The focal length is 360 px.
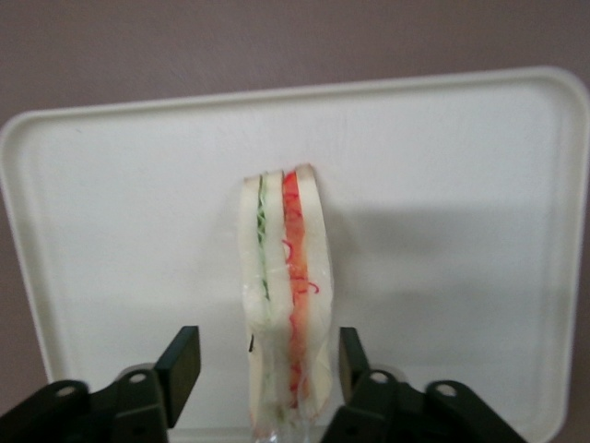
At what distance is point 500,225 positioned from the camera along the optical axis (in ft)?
0.784

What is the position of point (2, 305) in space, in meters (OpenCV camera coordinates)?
(-0.225, 0.061, 0.272)

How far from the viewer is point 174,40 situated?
0.228 metres

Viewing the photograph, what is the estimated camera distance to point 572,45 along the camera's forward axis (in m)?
0.216

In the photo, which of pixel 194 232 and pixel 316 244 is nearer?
pixel 316 244

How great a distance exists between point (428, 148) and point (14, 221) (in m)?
0.291

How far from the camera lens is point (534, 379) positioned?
0.855 feet

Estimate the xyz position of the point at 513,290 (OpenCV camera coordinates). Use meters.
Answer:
(0.150, 0.044, 0.248)

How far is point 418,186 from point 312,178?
72 millimetres

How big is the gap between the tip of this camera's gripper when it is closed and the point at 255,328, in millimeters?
21

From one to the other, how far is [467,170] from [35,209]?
29.9 centimetres

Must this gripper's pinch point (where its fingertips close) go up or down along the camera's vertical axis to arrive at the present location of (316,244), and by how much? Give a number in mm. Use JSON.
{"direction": "up", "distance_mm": 43}

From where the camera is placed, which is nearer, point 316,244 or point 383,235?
point 316,244

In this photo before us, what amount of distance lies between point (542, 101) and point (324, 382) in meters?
0.214

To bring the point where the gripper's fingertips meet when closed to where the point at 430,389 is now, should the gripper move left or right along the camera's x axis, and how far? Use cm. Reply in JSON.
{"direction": "right", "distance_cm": 5.1}

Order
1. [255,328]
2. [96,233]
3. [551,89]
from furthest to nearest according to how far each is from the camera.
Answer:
[96,233] > [551,89] > [255,328]

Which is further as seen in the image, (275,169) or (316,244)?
(275,169)

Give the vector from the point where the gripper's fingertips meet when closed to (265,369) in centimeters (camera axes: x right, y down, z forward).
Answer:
(-0.4, 1.8, 1.2)

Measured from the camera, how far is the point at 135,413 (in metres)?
0.091

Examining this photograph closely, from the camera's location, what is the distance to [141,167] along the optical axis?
243mm

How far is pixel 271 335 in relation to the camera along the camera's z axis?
0.590ft

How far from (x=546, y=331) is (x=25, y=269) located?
1.238 ft

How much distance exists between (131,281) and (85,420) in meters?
0.172

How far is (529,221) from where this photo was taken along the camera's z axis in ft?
0.779

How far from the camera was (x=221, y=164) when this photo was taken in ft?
0.787

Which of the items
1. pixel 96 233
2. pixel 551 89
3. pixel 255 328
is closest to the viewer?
pixel 255 328

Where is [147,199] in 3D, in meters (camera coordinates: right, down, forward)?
(-0.105, -0.018, 0.248)
